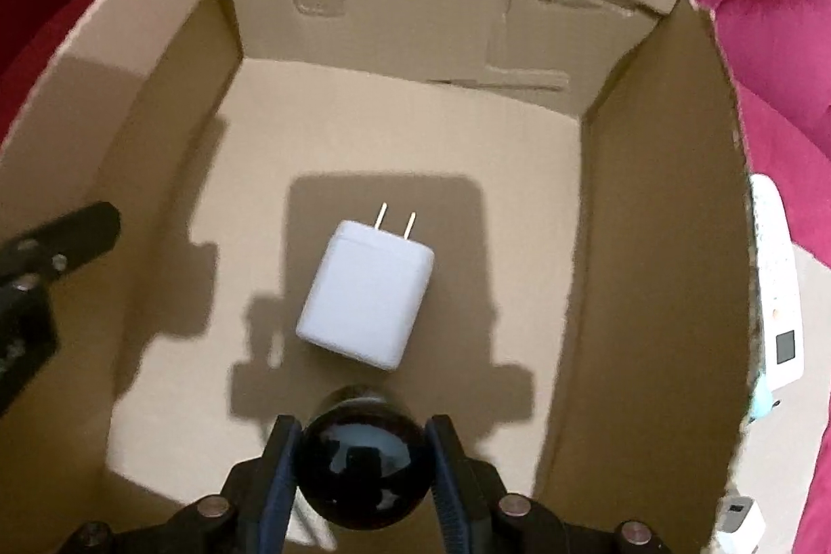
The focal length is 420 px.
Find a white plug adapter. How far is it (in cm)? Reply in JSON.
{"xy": [370, 285], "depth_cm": 15.7}
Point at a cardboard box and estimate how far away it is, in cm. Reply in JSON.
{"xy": [302, 59], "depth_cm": 20.4}
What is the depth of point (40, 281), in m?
0.07
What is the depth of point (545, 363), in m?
0.17
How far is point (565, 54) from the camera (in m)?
0.15
